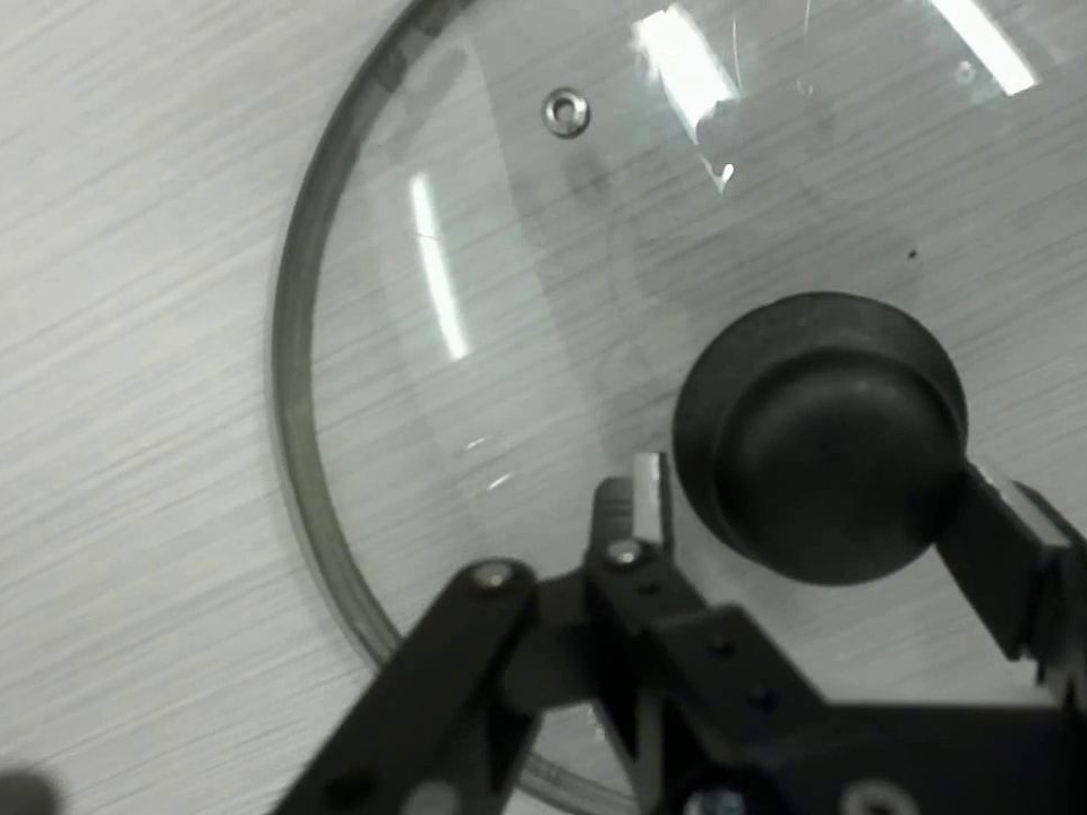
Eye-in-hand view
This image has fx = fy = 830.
- breadth of the black knob: 2.2 inches
- deeper of the black knob and the lid: the lid
